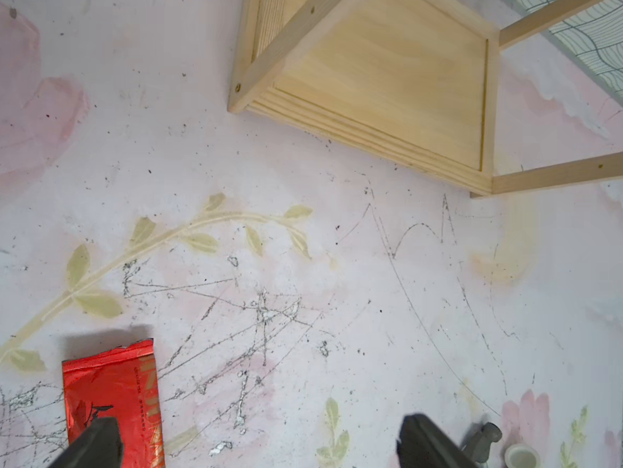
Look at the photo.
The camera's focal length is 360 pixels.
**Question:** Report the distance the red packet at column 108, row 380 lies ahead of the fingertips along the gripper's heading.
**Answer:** 99 millimetres.

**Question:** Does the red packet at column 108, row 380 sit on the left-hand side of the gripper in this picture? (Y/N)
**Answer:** Y.

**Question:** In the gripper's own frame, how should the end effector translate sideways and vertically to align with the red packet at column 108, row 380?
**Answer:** Left by 94 millimetres, down by 89 millimetres.

